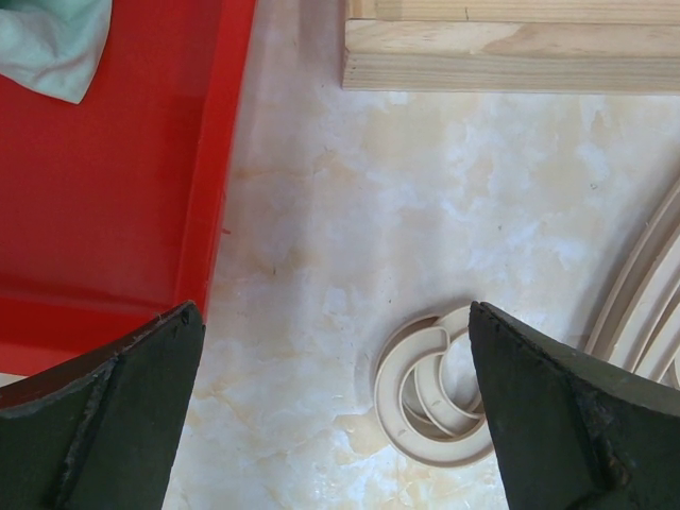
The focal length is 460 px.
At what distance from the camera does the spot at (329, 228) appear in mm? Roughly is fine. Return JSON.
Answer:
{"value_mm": 273}
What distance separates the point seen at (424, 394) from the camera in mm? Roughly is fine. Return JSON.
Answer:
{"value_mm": 266}
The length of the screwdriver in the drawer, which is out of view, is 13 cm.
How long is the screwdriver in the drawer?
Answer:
The screwdriver in the drawer is 13 cm long.
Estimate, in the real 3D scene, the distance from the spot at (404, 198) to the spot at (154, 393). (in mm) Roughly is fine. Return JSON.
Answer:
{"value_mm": 197}
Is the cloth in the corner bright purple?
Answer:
No, the cloth is a pale green.
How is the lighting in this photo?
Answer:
Bright, with soft shadows.
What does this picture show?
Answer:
A dark two-fingered gripper is above a pale marbled surface with curved beige pieces, a red tray holding a light green cloth, and a light wooden object at the top.
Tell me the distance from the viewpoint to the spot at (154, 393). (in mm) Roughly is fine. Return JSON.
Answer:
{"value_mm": 109}
